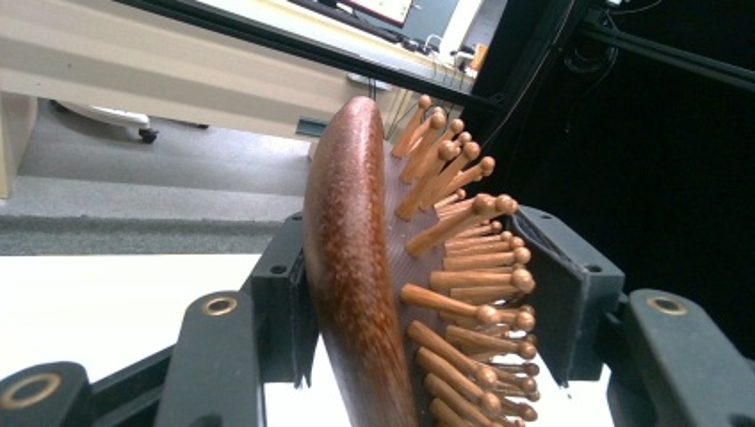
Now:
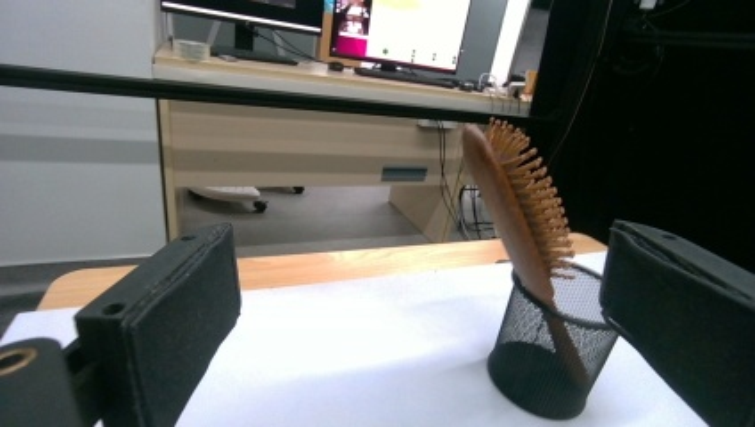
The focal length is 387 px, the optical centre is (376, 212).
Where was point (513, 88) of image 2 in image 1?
[460, 59]
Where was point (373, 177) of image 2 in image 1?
[286, 127]
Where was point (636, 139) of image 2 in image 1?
[569, 142]
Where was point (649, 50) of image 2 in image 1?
[603, 50]
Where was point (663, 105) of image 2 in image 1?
[602, 113]
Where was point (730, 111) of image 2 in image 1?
[662, 134]
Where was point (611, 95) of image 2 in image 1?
[556, 90]
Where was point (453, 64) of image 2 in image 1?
[401, 16]
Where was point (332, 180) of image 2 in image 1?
[234, 122]
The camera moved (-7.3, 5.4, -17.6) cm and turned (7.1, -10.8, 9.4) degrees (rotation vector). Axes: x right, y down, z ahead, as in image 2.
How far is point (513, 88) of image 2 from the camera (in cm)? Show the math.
Match in image 1: (460, 59)
Lens distortion: small
Without the rotation = (460, 59) rotated by (-7.1, 10.8, -9.4) degrees = (512, 88)
Disparity in x = 512 - 513 = -1 px, too small to triangulate
Depth by eye: about 171.6 cm
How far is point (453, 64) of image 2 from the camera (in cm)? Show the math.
Match in image 1: (401, 16)
Lens distortion: small
Without the rotation = (401, 16) rotated by (-7.1, 10.8, -9.4) degrees = (444, 62)
Disparity in x = 444 - 453 = -9 px, too small to triangulate
Depth by eye: about 180.0 cm
